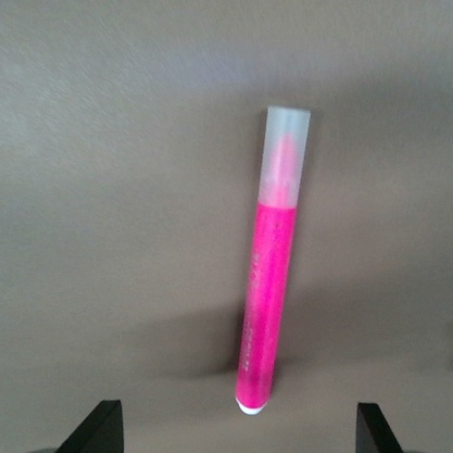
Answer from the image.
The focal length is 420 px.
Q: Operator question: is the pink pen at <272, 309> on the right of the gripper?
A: Yes
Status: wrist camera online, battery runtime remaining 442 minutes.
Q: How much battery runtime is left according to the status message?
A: There are 442 minutes of battery runtime remaining.
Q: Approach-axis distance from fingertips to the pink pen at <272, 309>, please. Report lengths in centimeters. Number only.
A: 1.4
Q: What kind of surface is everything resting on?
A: A plain, greyish-beige surface
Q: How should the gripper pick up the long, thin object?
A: Grip it gently across the middle of its barrel so it stays balanced and the cap isn't pulled off.
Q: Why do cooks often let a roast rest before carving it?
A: Resting lets the juices settle back into the meat, so less runs out when it is cut.
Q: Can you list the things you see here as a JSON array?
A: ["bright pink pen or marker with a translucent cap", "two dark gripper tips"]
